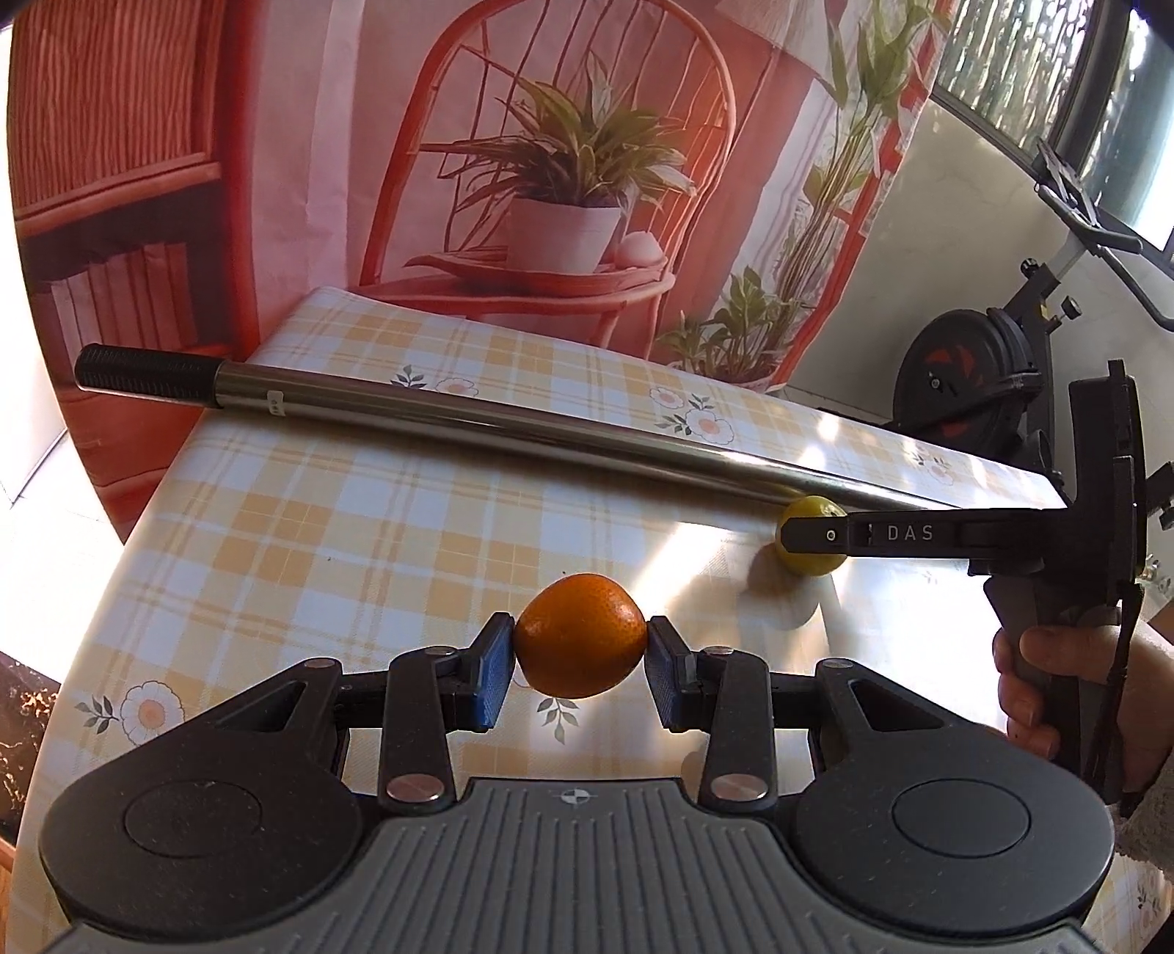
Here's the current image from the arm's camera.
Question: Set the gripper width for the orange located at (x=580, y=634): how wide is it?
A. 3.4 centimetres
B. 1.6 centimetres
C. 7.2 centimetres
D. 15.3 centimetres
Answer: A

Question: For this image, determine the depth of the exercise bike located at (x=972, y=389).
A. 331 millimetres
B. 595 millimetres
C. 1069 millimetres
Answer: C

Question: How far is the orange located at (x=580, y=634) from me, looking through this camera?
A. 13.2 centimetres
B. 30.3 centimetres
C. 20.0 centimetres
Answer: A

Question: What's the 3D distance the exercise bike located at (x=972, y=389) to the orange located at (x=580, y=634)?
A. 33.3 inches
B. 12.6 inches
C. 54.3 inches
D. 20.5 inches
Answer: C

